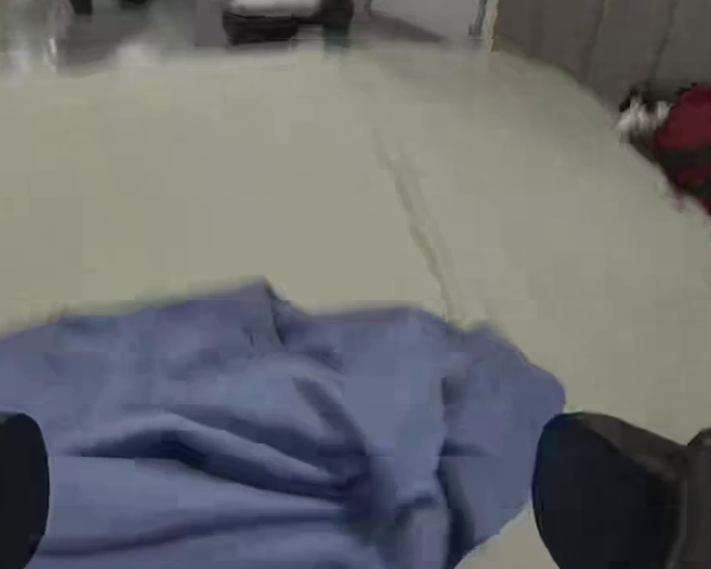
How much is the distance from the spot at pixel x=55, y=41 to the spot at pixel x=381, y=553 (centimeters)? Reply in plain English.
The actual distance between the spot at pixel x=55, y=41 and the spot at pixel x=381, y=553 is close to 329.4 centimetres.
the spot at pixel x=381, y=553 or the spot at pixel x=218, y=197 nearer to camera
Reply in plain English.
Comparing the spot at pixel x=381, y=553 with the spot at pixel x=218, y=197, the nearer to the camera is the spot at pixel x=381, y=553.
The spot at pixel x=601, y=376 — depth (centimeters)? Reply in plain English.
The spot at pixel x=601, y=376 appears at a camera distance of 35.8 centimetres.
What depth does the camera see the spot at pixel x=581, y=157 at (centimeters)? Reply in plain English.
The spot at pixel x=581, y=157 has a depth from the camera of 65.0 centimetres.
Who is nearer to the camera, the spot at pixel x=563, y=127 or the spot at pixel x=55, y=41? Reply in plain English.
Weighing the spot at pixel x=563, y=127 against the spot at pixel x=55, y=41 for camera distance, the nearer is the spot at pixel x=563, y=127.
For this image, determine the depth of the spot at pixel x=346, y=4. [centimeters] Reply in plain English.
The photo places the spot at pixel x=346, y=4 at a depth of 208.7 centimetres.
